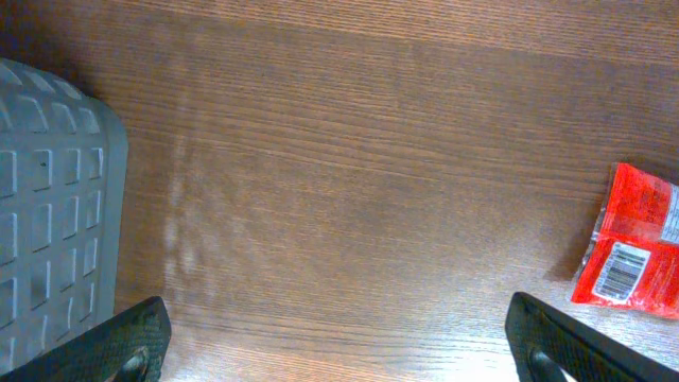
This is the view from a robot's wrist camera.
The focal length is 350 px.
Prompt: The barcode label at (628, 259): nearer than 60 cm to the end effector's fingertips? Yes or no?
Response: yes

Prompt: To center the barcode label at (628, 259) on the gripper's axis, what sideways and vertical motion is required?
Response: right 21.9 cm, down 8.8 cm

